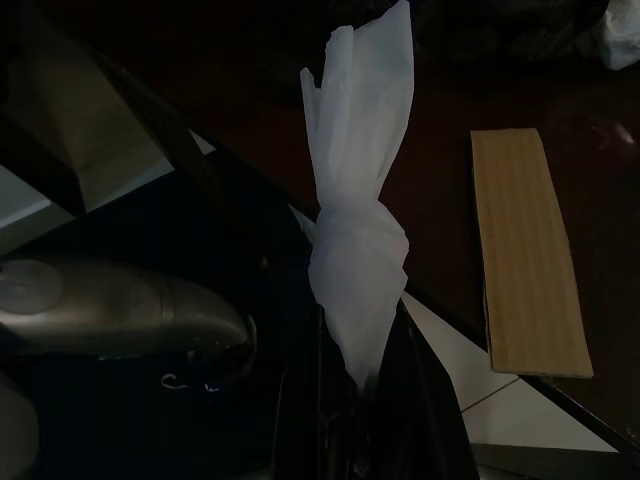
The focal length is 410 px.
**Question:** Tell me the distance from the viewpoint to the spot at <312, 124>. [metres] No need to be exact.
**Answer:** 0.11 metres

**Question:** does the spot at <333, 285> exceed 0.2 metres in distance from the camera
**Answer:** no

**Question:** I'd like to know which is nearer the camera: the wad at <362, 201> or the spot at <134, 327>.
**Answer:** the wad at <362, 201>

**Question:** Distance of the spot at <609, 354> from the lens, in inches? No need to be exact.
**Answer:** 7 inches

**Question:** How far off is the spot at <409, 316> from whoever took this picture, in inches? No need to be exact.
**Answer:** 3 inches

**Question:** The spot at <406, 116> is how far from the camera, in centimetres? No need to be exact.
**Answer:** 10 centimetres

